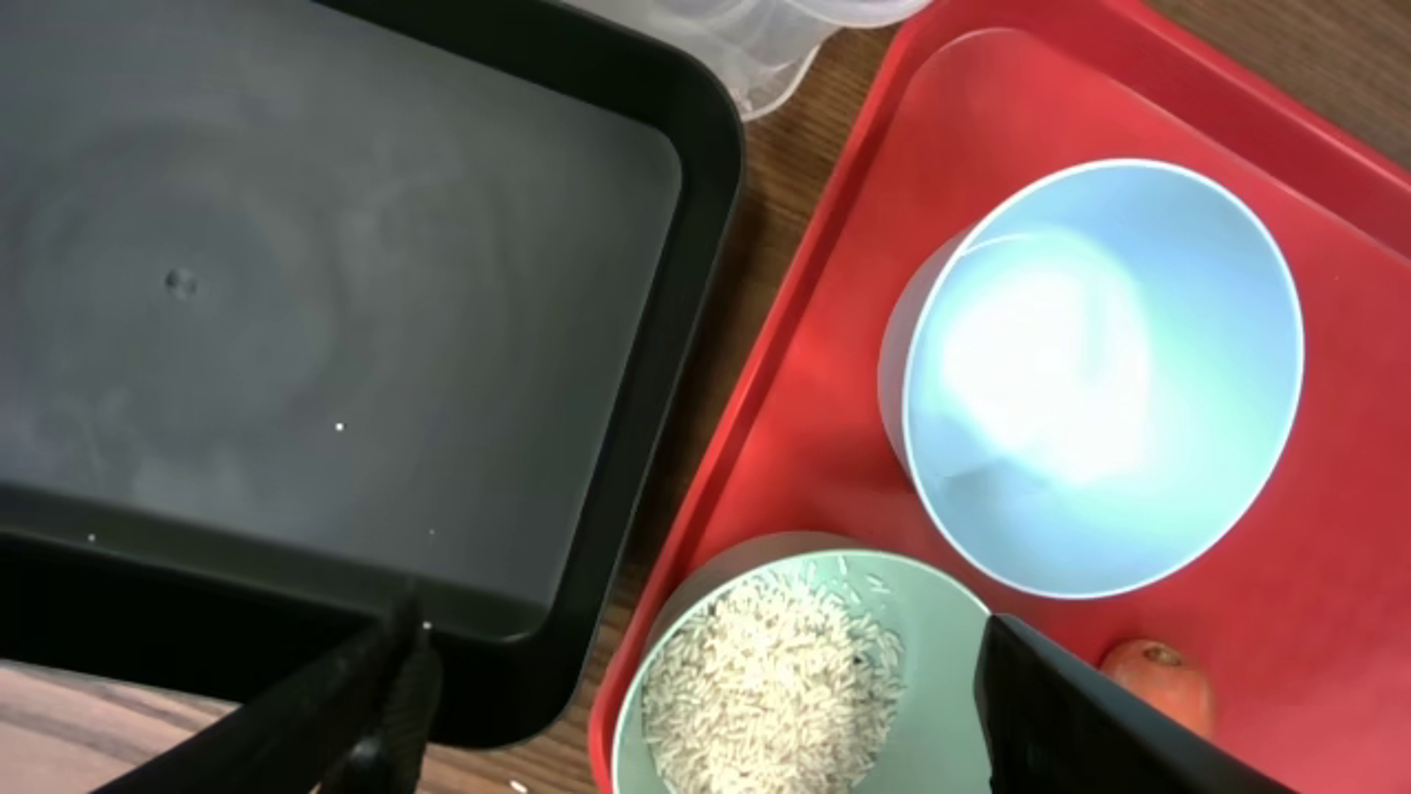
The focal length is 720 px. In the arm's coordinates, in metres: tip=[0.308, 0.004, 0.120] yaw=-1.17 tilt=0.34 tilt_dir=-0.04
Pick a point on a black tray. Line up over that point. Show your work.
Black tray: pixel (360, 243)
Spot straight below the gripper: (651, 476)
Gap right in the picture ≈ -0.081 m
Gap up in the picture ≈ 0.060 m
Picture right, in the arm's axes = (cos(yaw), sin(yaw)) = (cos(-1.17), sin(-1.17)) = (0.390, -0.921)
Picture up, in the arm's axes = (-sin(yaw), cos(yaw)) = (0.921, 0.390)
Move = gap right × picture right + gap up × picture up = -0.081 × (0.390, -0.921) + 0.060 × (0.921, 0.390) = (0.024, 0.098) m
Target = tip + move = (0.308, 0.004) + (0.024, 0.098) = (0.332, 0.102) m
Distance to move = √(0.024² + 0.098²) = 0.101 m
Lined up to begin with (within 0.02 m)? 0.101 ≥ 0.02, so no
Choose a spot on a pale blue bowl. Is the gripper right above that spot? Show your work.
Pale blue bowl: pixel (1090, 376)
Spot straight below the gripper: (651, 476)
Gap right in the picture ≈ 0.151 m
Gap up in the picture ≈ 0.020 m
Picture right, in the arm's axes = (cos(yaw), sin(yaw)) = (cos(-1.17), sin(-1.17)) = (0.390, -0.921)
Picture up, in the arm's axes = (-sin(yaw), cos(yaw)) = (0.921, 0.390)
Move = gap right × picture right + gap up × picture up = 0.151 × (0.390, -0.921) + 0.020 × (0.921, 0.390) = (0.077, -0.131) m
Target = tip + move = (0.308, 0.004) + (0.077, -0.131) = (0.385, -0.127) m
Distance to move = √(0.077² + (-0.131)²) = 0.152 m
Lined up (within 0.02 m)? 0.152 ≥ 0.02, so no
